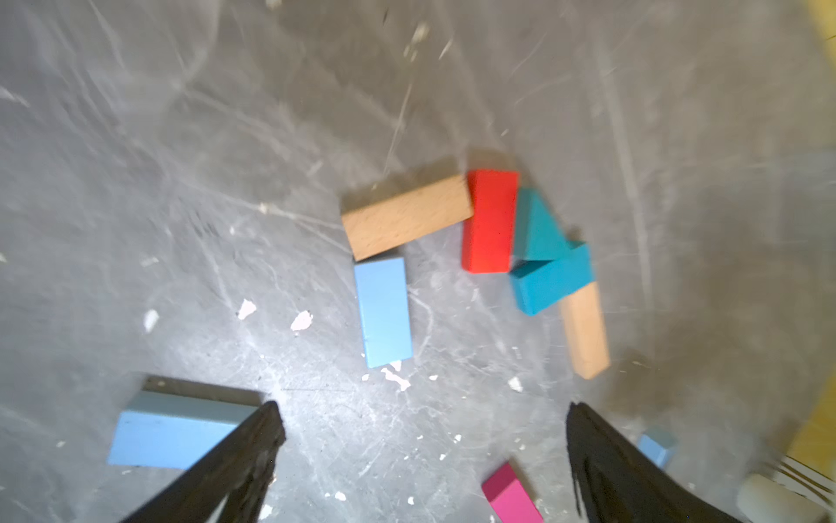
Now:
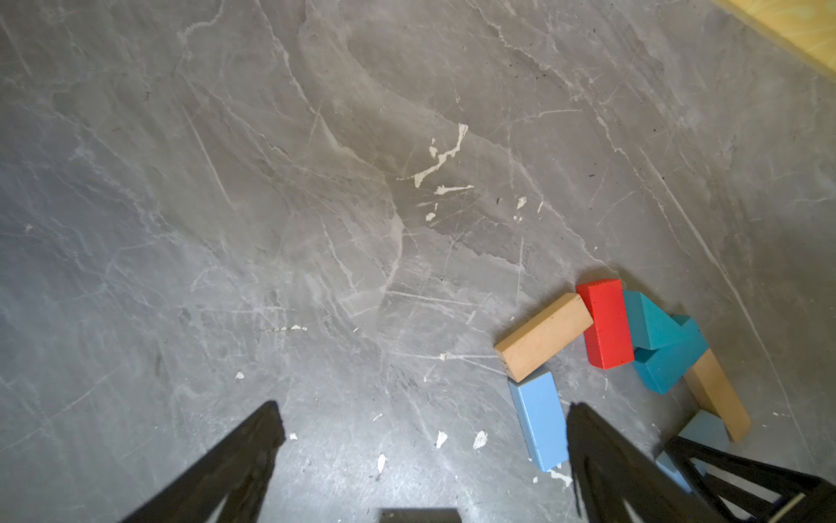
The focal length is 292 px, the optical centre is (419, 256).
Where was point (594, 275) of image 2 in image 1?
[491, 163]
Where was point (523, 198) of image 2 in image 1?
[423, 26]
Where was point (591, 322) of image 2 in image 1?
[469, 214]
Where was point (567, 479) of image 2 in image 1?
[404, 383]
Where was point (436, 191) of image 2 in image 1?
out of view
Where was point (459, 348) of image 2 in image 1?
[291, 203]
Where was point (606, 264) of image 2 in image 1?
[511, 156]
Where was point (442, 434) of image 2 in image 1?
[248, 304]
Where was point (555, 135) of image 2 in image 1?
out of view
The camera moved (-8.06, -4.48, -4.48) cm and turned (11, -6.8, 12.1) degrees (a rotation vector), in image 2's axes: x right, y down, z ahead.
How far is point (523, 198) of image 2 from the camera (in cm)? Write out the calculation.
Same point in image 1: (423, 26)
Lens distortion: small, but non-square pixels can throw off triangulation
Depth ~ 23.0 cm
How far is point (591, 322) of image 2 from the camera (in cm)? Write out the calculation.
Same point in image 1: (469, 214)
Lens distortion: small
With the camera's turn undone = (469, 214) rotated by (-11, 6.8, -12.1) degrees = (500, 256)
Parallax in x = 500 - 591 = -91 px
Pixels from centre = 500 - 419 = 81 px
Depth = (focal length * move right - pixels from centre * move ahead) / parallax = (292 * (-8.06) - 81 * (-4.48)) / (-91) = (-2353.52 - (-362.88)) / (-91) = -1990.64 / (-91) = 21.9 cm
